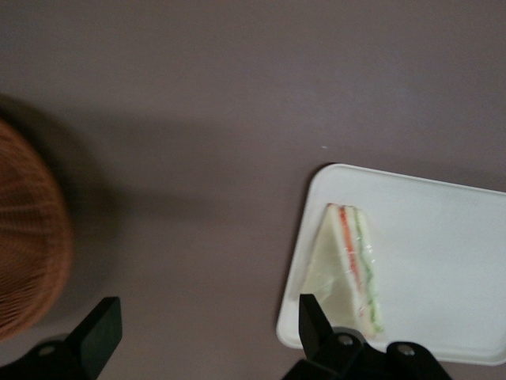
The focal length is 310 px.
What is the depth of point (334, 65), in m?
0.345
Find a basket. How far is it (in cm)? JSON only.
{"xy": [24, 237], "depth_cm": 35.4}
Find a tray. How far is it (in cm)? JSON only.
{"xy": [442, 230], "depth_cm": 40.9}
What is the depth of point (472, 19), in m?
0.344
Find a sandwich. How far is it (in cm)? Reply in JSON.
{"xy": [348, 270], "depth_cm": 41.0}
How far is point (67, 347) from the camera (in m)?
0.104
